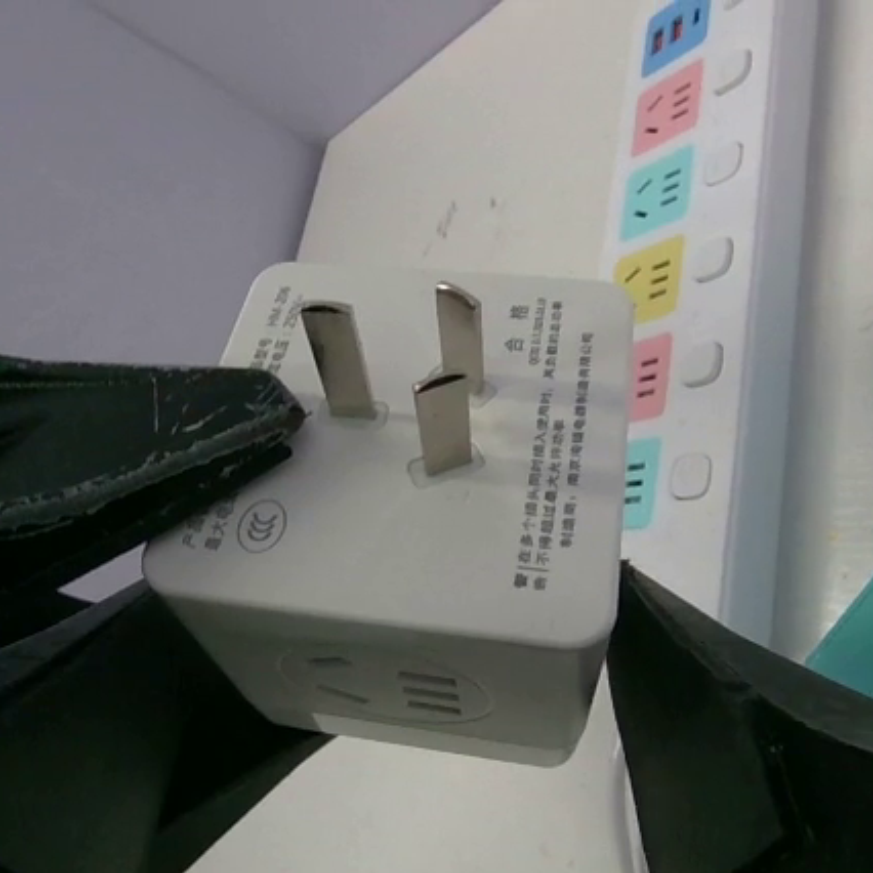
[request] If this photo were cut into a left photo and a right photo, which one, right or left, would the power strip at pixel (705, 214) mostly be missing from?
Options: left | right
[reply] left
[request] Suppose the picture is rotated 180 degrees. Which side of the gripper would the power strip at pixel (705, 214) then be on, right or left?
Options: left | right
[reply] left
